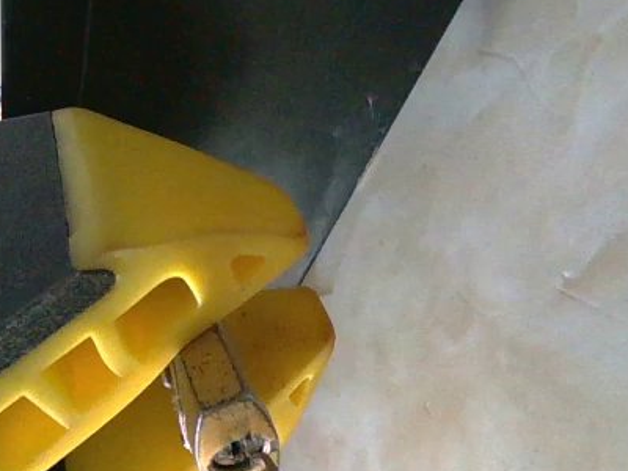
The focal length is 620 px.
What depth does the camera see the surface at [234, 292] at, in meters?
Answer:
0.090 meters or so.
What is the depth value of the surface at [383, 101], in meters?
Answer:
Roughly 0.145 meters from the viewpoint.
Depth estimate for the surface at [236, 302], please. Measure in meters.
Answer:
Somewhere near 0.091 meters.
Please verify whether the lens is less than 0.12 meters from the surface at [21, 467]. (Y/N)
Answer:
Y.
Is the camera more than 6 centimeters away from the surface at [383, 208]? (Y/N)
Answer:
Y.
